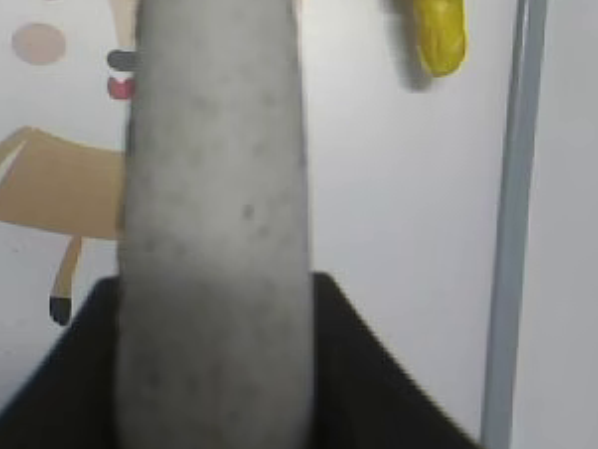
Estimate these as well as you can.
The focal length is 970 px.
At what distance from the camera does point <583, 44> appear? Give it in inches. 10.5
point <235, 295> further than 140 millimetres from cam no
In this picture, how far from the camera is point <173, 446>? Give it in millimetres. 87
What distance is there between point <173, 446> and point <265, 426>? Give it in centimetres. 0.8
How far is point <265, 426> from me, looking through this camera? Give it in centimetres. 8.8
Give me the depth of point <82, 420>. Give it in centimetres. 8.5
